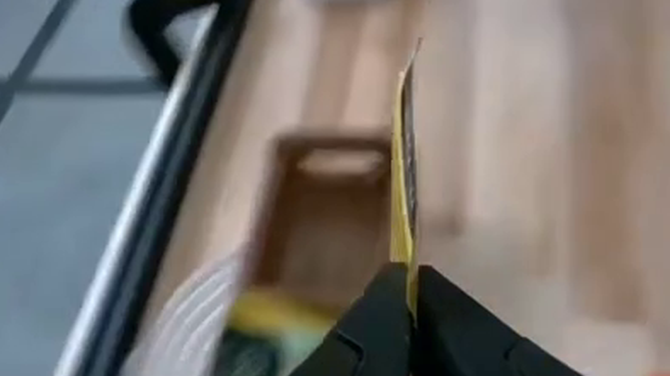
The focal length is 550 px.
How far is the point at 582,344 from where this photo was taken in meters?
0.267

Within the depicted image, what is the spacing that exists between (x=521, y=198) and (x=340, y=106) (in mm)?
141

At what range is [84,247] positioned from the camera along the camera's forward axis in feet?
4.685

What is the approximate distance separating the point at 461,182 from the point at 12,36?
6.935 feet

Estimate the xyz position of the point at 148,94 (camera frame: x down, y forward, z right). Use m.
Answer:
(-0.278, 1.682, -0.552)

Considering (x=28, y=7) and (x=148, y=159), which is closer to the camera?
(x=148, y=159)

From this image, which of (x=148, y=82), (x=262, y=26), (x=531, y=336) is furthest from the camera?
(x=148, y=82)

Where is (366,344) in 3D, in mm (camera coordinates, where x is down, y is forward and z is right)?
(20, 71, 4)

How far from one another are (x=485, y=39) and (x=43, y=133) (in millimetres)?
1620

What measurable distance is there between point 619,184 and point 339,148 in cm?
16.6

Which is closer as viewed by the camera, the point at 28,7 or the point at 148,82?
the point at 148,82

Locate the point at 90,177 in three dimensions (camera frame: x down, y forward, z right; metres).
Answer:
(-0.027, 1.550, -0.667)

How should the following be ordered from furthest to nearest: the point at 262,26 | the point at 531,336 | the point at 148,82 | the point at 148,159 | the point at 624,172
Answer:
the point at 148,82 > the point at 262,26 > the point at 148,159 > the point at 624,172 > the point at 531,336

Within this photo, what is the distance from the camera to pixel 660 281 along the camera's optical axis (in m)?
0.275

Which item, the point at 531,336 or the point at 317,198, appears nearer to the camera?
the point at 531,336

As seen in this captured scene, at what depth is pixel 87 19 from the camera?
195.2cm

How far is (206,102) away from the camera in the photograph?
1.338 ft

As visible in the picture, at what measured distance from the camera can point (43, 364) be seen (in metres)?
1.275

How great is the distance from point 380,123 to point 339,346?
309mm

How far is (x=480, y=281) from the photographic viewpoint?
297mm

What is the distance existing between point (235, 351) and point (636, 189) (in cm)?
23.7

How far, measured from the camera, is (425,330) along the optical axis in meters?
0.084

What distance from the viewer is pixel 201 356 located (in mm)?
301
